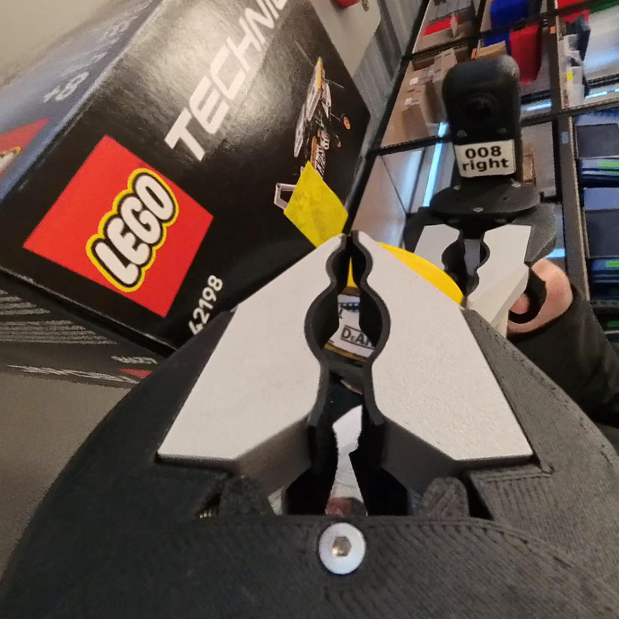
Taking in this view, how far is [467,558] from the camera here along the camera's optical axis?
5.0cm

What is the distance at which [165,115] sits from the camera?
0.097 metres

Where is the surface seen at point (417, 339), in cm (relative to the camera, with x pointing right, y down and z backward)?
(2.4, 0.6, -8.6)

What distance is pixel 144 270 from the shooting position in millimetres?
92

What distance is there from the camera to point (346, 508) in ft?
1.230

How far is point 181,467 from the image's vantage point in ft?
0.228

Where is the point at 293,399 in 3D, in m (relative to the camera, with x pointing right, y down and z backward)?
(-0.002, 0.016, -0.077)

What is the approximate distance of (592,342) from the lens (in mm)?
339

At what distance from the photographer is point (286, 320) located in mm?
95

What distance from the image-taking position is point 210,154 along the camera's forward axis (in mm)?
106

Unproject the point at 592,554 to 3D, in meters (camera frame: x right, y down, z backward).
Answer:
(0.038, 0.032, -0.052)

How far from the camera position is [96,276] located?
85 millimetres

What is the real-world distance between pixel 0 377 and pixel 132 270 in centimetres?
28.2
